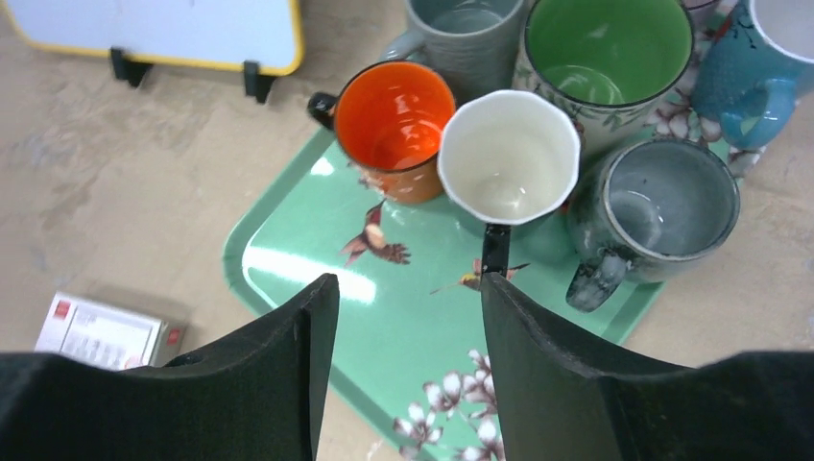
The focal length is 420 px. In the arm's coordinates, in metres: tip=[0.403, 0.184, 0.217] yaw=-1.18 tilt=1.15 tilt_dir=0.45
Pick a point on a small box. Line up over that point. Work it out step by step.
Small box: at (114, 338)
Going straight down, the gripper lands at: (449, 316)
Offset right in the picture ~ -0.275 m
Offset up in the picture ~ -0.017 m
Picture right, in the arm's axes = (cos(yaw), sin(yaw)) = (cos(-1.18), sin(-1.18)) = (0.381, -0.925)
Picture up, in the arm's axes = (-sin(yaw), cos(yaw)) = (0.925, 0.381)
Move = offset right * picture right + offset up * picture up = -0.275 * (0.381, -0.925) + (-0.017) * (0.925, 0.381) = (-0.121, 0.248) m
New position = tip + move = (0.403, 0.184) + (-0.121, 0.248) = (0.282, 0.432) m
Distance to move = sqrt((-0.121)**2 + 0.248**2) = 0.276 m
Already lined up (within 0.02 m)? 0.276 >= 0.02, so no
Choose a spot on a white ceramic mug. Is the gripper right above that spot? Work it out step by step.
White ceramic mug: at (510, 138)
Going straight down, the gripper lands at: (449, 316)
Offset right in the picture ~ 0.048 m
Offset up in the picture ~ 0.098 m
Picture right, in the arm's axes = (cos(yaw), sin(yaw)) = (cos(-1.18), sin(-1.18)) = (0.381, -0.925)
Picture up, in the arm's axes = (-sin(yaw), cos(yaw)) = (0.925, 0.381)
Move = offset right * picture right + offset up * picture up = 0.048 * (0.381, -0.925) + 0.098 * (0.925, 0.381) = (0.109, -0.007) m
New position = tip + move = (0.403, 0.184) + (0.109, -0.007) = (0.512, 0.177) m
Distance to move = sqrt(0.109**2 + (-0.007)**2) = 0.109 m
Lined up (within 0.02 m)? 0.109 >= 0.02, so no
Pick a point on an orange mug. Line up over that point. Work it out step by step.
Orange mug: at (388, 114)
Going straight down, the gripper lands at: (449, 316)
Offset right in the picture ~ -0.041 m
Offset up in the picture ~ 0.156 m
Picture right, in the arm's axes = (cos(yaw), sin(yaw)) = (cos(-1.18), sin(-1.18)) = (0.381, -0.925)
Picture up, in the arm's axes = (-sin(yaw), cos(yaw)) = (0.925, 0.381)
Move = offset right * picture right + offset up * picture up = -0.041 * (0.381, -0.925) + 0.156 * (0.925, 0.381) = (0.129, 0.097) m
New position = tip + move = (0.403, 0.184) + (0.129, 0.097) = (0.532, 0.281) m
Distance to move = sqrt(0.129**2 + 0.097**2) = 0.161 m
Already lined up (within 0.02 m)? 0.161 >= 0.02, so no
